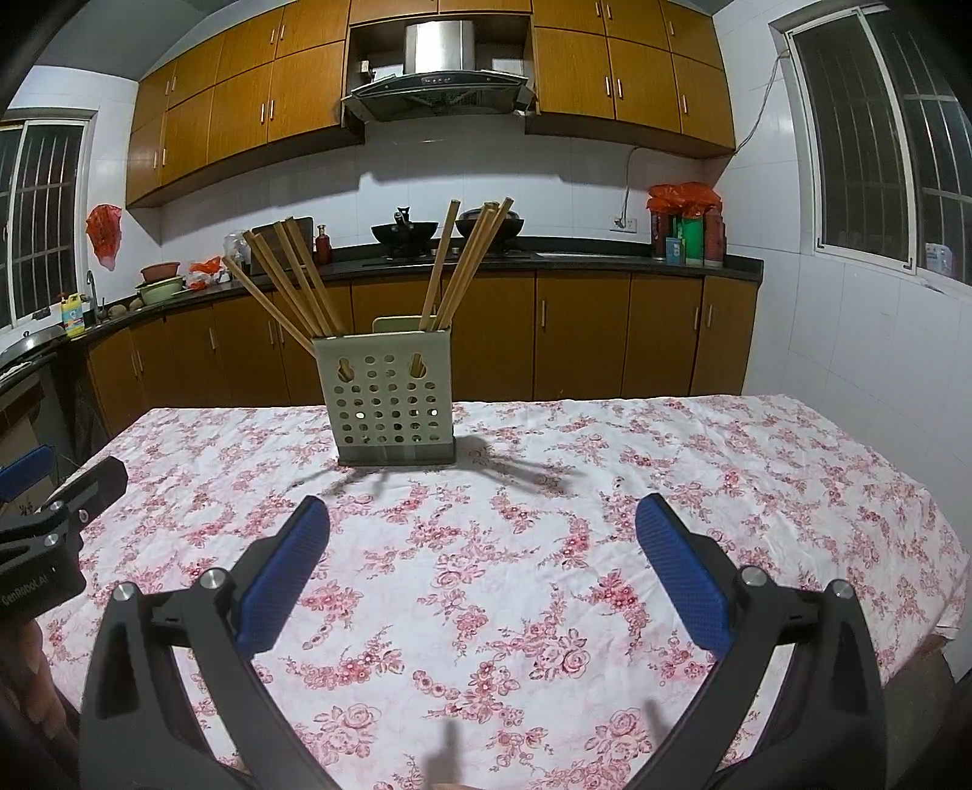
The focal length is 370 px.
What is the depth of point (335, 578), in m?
0.243
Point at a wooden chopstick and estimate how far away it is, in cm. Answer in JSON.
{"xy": [258, 295], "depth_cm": 29.6}
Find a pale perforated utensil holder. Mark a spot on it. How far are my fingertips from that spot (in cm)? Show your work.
Where the fingertips would meet: at (486, 499), depth ≈ 12.9 cm
Pale perforated utensil holder: at (389, 418), depth ≈ 36.9 cm
Forward = object depth - fingertip depth = 36.9 - 12.9 = 24.0 cm
Right of the fingertips ≈ -9.6 cm
Down from the fingertips ≈ -1.5 cm
Distance = sqrt(forward^2 + right^2 + down^2) = sqrt(24.0^2 + (-9.6)^2 + (-1.5)^2) = 25.9 cm
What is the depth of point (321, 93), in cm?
122.9
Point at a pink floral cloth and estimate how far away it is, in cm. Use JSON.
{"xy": [484, 626], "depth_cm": 21.1}
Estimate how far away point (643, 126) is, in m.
1.371
